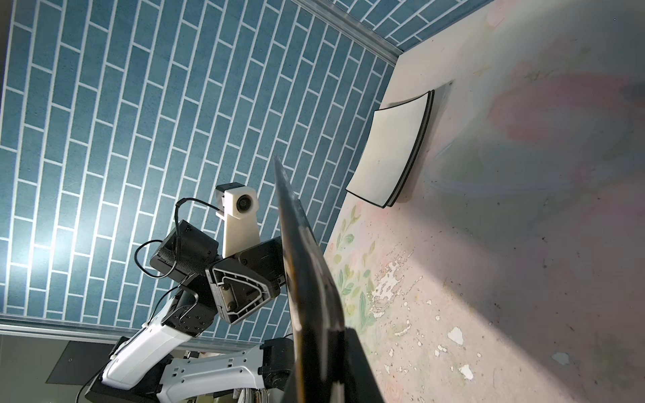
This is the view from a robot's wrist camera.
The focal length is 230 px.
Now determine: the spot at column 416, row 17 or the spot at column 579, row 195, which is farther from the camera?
The spot at column 416, row 17
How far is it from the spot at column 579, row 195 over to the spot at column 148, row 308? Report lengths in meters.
0.989 metres
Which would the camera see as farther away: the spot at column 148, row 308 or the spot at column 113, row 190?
The spot at column 148, row 308
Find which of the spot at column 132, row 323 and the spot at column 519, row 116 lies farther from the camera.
The spot at column 132, row 323
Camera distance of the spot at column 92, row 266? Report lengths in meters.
0.636 metres
